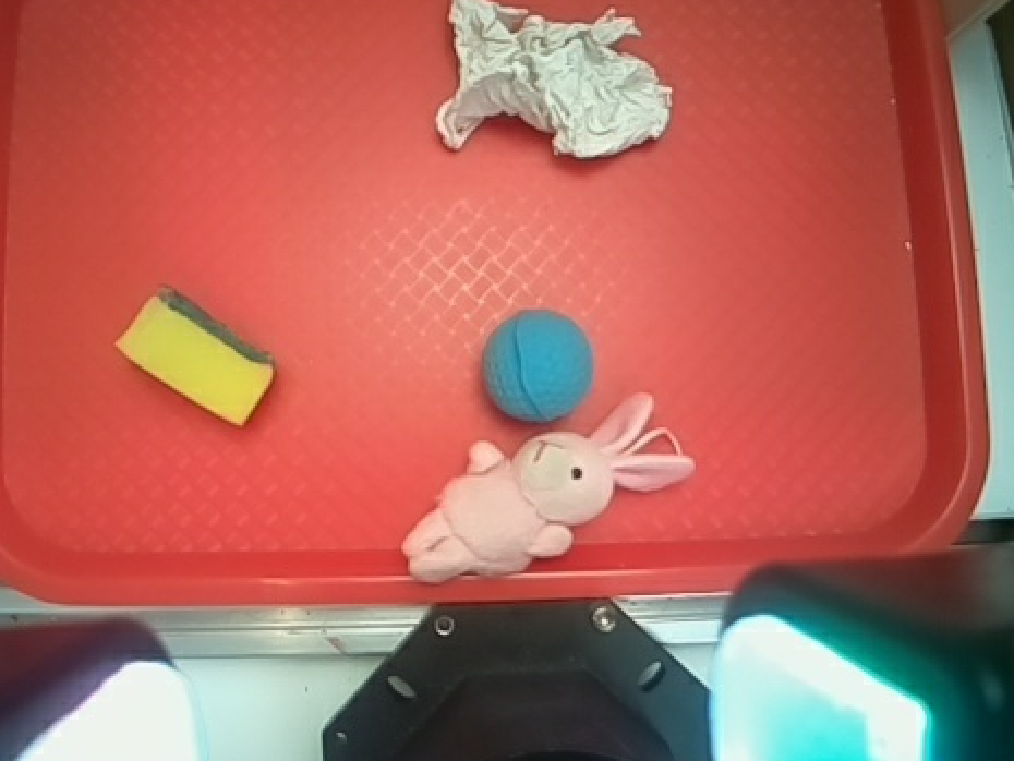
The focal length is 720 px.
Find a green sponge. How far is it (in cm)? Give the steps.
Location: (195, 358)
Opposite edges: (137, 316), (260, 398)
Size in the image = √((260 - 137)² + (398 - 316)²) = 148 px
Physical size ≈ 5.5 cm
Distance = focal length × physical size / size in the image = 720 × 5.5 / 148 = 26.8 cm
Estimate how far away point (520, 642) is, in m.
0.264
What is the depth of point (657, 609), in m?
0.281
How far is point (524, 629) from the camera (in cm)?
26.5
